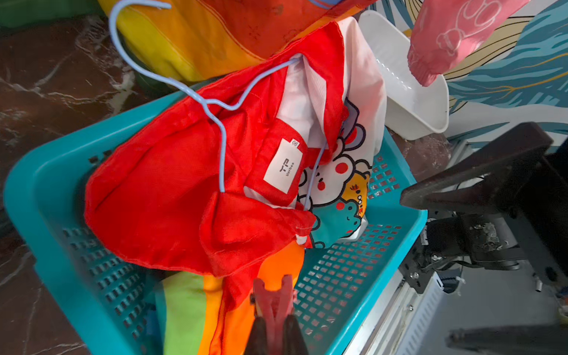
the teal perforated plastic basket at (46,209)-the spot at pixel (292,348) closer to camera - The spot at pixel (292,348)
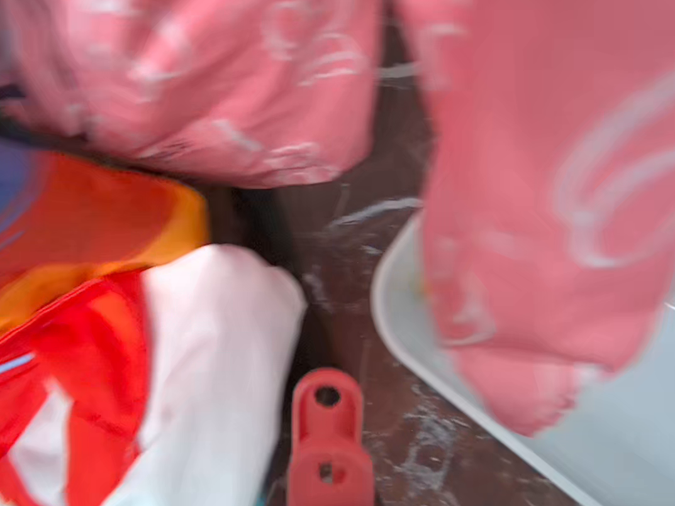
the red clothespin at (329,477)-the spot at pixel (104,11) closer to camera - The red clothespin at (329,477)
